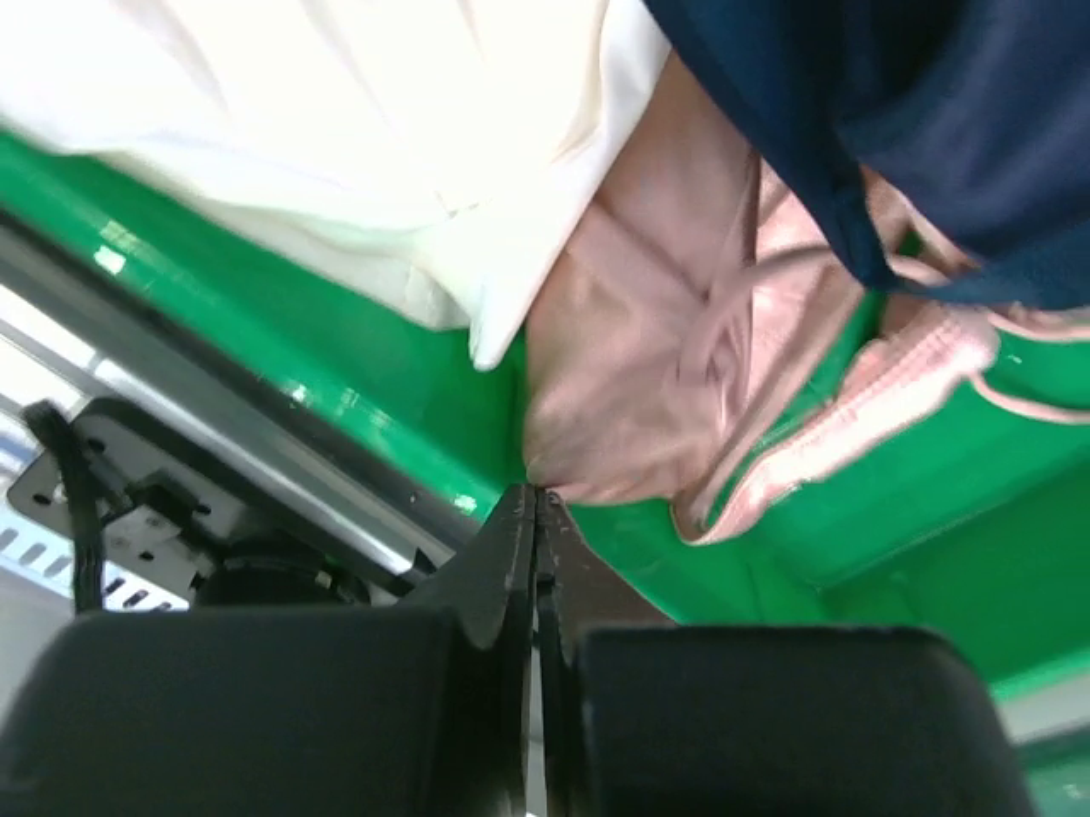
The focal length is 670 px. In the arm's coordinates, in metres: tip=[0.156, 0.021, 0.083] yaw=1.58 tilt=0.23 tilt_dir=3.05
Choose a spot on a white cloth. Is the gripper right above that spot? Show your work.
White cloth: at (343, 121)
Where the gripper would land: (538, 471)
Error right in the picture ~ -0.037 m
Error up in the picture ~ 0.074 m
Picture right, in the arm's axes = (cos(yaw), sin(yaw)) = (cos(1.58), sin(1.58)) = (-0.009, 1.000)
Picture up, in the arm's axes = (-sin(yaw), cos(yaw)) = (-1.000, -0.009)
Move = error right * picture right + error up * picture up = -0.037 * (-0.009, 1.000) + 0.074 * (-1.000, -0.009) = (-0.074, -0.038) m
Target = tip + move = (0.156, 0.021) + (-0.074, -0.038) = (0.082, -0.017) m
Distance to move = sqrt((-0.074)**2 + (-0.038)**2) = 0.083 m
Lined up (within 0.02 m)? 0.083 >= 0.02, so no
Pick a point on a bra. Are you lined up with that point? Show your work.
Bra: at (654, 339)
Where the gripper would land: (538, 471)
Error right in the picture ~ 0.026 m
Error up in the picture ~ 0.029 m
Picture right, in the arm's axes = (cos(yaw), sin(yaw)) = (cos(1.58), sin(1.58)) = (-0.009, 1.000)
Picture up, in the arm's axes = (-sin(yaw), cos(yaw)) = (-1.000, -0.009)
Move = error right * picture right + error up * picture up = 0.026 * (-0.009, 1.000) + 0.029 * (-1.000, -0.009) = (-0.029, 0.026) m
Target = tip + move = (0.156, 0.021) + (-0.029, 0.026) = (0.127, 0.047) m
Distance to move = sqrt((-0.029)**2 + 0.026**2) = 0.039 m
Lined up (within 0.02 m)? 0.039 >= 0.02, so no
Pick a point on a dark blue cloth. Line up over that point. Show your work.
Dark blue cloth: at (884, 121)
Where the gripper would land: (538, 471)
Error right in the picture ~ 0.048 m
Error up in the picture ~ 0.083 m
Picture right, in the arm's axes = (cos(yaw), sin(yaw)) = (cos(1.58), sin(1.58)) = (-0.009, 1.000)
Picture up, in the arm's axes = (-sin(yaw), cos(yaw)) = (-1.000, -0.009)
Move = error right * picture right + error up * picture up = 0.048 * (-0.009, 1.000) + 0.083 * (-1.000, -0.009) = (-0.083, 0.047) m
Target = tip + move = (0.156, 0.021) + (-0.083, 0.047) = (0.073, 0.068) m
Distance to move = sqrt((-0.083)**2 + 0.047**2) = 0.095 m
Lined up already (within 0.02 m)? 0.095 >= 0.02, so no
